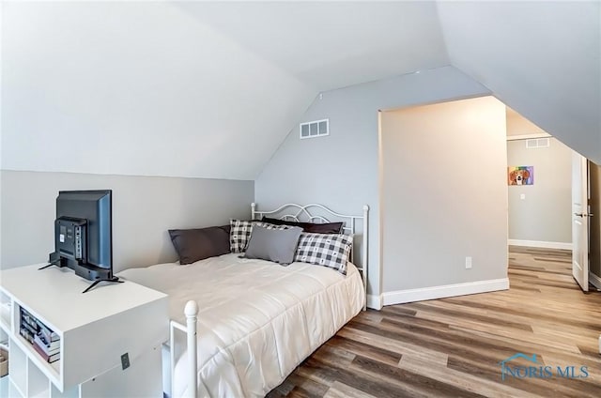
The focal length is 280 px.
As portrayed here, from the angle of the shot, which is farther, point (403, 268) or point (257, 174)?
point (257, 174)

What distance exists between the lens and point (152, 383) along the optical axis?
1194 mm

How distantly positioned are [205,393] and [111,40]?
6.45 feet

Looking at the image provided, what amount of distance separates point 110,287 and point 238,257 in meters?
1.51

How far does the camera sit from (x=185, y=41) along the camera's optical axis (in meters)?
1.87

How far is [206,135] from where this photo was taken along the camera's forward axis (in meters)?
2.75

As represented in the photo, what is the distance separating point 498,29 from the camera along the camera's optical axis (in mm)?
1339

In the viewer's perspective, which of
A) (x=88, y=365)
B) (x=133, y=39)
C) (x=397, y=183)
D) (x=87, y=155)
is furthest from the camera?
(x=397, y=183)

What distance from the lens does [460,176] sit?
3.26 metres

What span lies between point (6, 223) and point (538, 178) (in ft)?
26.4

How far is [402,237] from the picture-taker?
3.04 m

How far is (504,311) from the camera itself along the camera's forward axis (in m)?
2.78

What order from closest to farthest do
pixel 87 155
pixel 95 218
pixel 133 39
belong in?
pixel 95 218
pixel 133 39
pixel 87 155

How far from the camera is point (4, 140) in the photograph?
1.78 metres

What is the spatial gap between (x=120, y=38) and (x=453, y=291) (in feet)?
12.5

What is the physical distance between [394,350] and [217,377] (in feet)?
4.73

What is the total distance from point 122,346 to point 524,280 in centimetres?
461

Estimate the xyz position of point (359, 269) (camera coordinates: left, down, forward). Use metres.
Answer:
(-0.62, 0.75, 2.94)

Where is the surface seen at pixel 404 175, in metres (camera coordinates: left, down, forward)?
(-1.14, -0.26, 3.05)

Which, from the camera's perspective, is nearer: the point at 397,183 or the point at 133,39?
the point at 133,39

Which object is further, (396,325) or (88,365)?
(396,325)

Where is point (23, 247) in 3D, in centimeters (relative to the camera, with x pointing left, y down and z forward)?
(199, 35, 199)

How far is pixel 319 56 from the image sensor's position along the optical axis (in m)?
2.35
